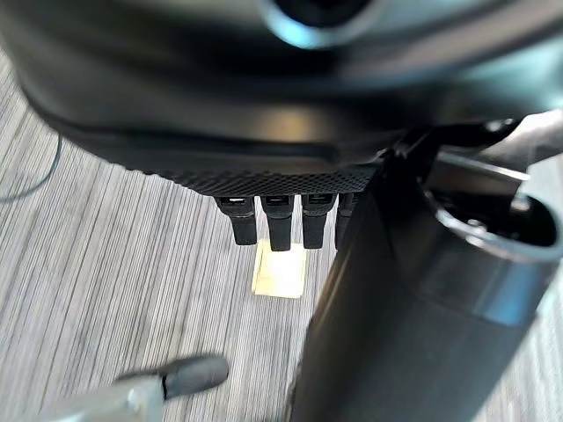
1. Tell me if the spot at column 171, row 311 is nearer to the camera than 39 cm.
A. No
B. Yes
A.
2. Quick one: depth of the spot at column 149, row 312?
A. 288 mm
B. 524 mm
B.
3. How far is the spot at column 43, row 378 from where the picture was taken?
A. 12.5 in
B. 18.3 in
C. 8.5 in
B.
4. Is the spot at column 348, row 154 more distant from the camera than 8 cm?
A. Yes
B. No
B.
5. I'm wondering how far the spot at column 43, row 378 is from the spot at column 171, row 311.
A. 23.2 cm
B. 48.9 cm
A.
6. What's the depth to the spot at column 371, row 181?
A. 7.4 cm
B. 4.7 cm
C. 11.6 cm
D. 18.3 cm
A.
